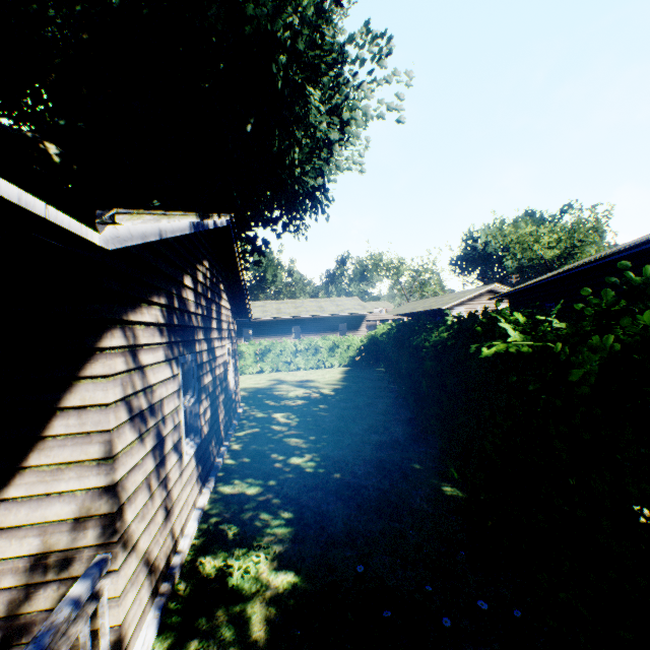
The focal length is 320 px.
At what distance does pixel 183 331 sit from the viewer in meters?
5.14

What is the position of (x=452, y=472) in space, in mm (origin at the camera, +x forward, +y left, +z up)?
(5906, -2316, -2685)

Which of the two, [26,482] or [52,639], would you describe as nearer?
[52,639]

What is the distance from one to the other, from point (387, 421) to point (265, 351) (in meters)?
14.6

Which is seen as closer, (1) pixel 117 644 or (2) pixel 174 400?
(1) pixel 117 644

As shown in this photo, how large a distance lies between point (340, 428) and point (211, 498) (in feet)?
14.8

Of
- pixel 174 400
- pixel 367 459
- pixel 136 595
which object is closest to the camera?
pixel 136 595

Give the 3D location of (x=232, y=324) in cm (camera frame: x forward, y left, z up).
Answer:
(1143, 327, 2)

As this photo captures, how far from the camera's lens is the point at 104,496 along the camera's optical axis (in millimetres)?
2730

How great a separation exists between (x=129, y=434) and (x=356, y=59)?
17.9 m

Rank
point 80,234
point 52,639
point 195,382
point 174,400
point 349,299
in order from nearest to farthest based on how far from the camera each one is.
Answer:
point 80,234 → point 52,639 → point 174,400 → point 195,382 → point 349,299

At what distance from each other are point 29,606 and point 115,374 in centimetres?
193

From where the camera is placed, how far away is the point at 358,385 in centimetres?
1659

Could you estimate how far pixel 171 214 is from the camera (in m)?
2.73

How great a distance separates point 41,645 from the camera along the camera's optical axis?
75.6 inches

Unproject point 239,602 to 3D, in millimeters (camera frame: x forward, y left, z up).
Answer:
(3588, 947, -3067)

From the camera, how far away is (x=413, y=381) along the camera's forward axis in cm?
911

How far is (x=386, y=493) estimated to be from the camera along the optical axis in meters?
5.75

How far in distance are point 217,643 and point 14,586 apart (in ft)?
5.99

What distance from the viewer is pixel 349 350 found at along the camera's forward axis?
961 inches

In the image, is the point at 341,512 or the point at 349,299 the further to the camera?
the point at 349,299

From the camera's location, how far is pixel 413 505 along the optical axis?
17.4 ft

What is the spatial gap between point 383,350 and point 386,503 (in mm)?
13911
